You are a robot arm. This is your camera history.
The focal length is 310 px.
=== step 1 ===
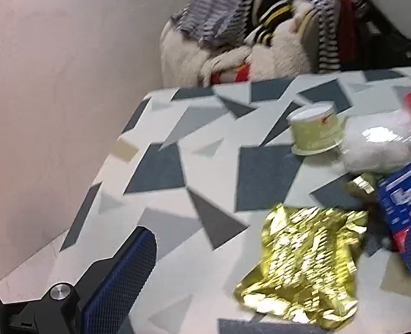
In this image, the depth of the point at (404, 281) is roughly 0.255 m.
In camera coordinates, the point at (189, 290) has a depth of 0.333 m.
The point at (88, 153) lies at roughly 1.182 m from the camera.
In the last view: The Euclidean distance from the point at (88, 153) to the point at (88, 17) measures 0.520 m.
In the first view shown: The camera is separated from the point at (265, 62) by 0.832 m.
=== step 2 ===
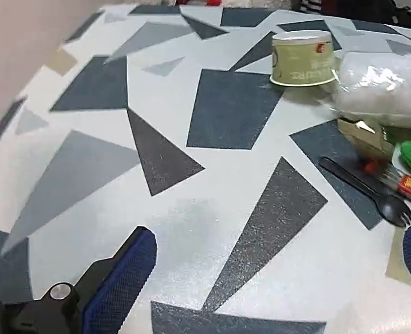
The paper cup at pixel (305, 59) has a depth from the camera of 0.307 m.
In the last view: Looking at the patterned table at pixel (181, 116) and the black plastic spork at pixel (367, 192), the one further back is the patterned table.
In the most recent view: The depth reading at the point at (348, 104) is 0.282 m.
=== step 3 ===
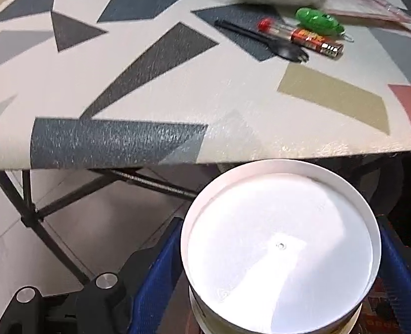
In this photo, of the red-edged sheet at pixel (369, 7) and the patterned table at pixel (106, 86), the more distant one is the red-edged sheet.
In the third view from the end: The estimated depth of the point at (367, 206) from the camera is 0.346 m.
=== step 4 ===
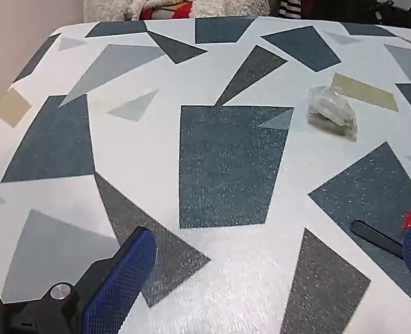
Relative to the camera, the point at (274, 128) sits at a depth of 0.291 m.
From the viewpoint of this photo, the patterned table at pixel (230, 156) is 0.269 m away.
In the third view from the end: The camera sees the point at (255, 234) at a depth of 0.231 m.
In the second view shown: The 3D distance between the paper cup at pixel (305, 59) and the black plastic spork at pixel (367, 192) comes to 0.160 m.
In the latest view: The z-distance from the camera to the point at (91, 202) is 0.245 m.
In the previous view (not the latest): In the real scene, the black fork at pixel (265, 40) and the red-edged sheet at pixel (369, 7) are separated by 0.207 m, point to point.
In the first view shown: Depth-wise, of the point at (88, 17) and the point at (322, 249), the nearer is the point at (322, 249).
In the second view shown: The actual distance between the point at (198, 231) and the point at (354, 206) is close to 0.133 m.
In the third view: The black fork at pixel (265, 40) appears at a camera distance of 0.258 m.
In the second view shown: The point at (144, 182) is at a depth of 0.272 m.
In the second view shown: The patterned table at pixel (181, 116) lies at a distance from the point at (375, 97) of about 0.207 m.
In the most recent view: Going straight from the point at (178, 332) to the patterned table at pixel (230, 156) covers 0.155 m.
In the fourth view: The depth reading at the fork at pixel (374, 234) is 0.201 m.
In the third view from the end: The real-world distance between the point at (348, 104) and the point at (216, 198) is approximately 0.165 m.
